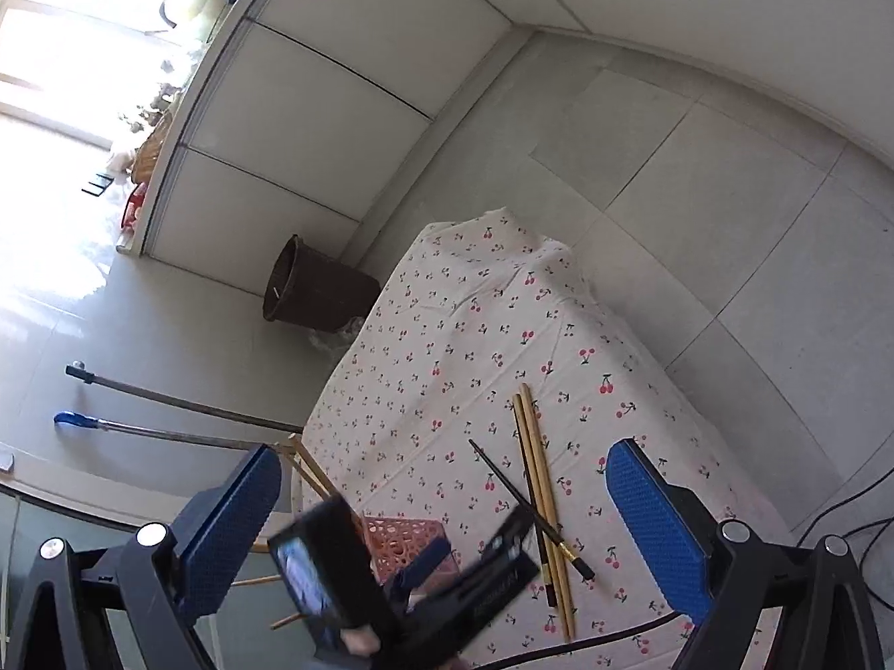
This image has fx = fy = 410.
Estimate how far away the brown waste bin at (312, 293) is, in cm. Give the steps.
Actual size ≈ 22.0 cm
Edge pixels: (300, 326), (337, 260)
Size in pixels = sqrt((337 - 300)^2 + (326 - 260)^2) = 76 px
Depth = focal length * actual size / size in pixels = 410 * 22.0 / 76 = 118.7 cm
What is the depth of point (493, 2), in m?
0.89
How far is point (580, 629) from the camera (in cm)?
26.0
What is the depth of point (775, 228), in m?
0.43
